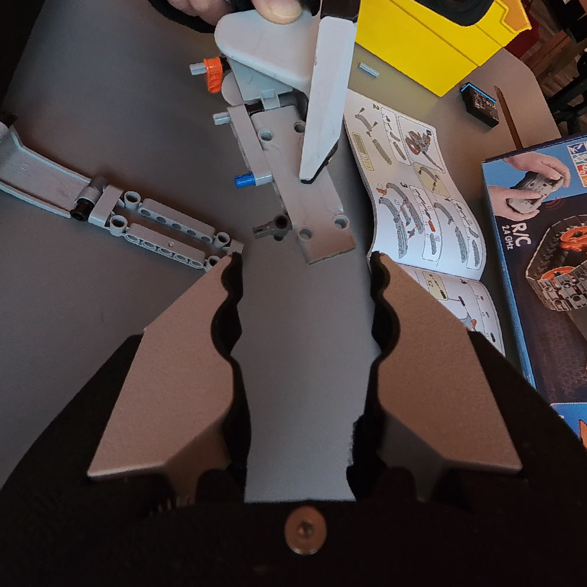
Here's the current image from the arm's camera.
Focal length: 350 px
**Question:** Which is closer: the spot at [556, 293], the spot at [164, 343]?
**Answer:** The spot at [164, 343].

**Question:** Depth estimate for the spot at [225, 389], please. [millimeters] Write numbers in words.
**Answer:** Seventy-eight millimetres.

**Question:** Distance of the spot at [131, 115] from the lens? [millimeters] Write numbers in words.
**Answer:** Two hundred six millimetres.

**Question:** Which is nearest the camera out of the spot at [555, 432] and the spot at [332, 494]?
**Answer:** The spot at [555, 432].

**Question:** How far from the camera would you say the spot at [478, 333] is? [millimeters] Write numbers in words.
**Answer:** Ninety millimetres.

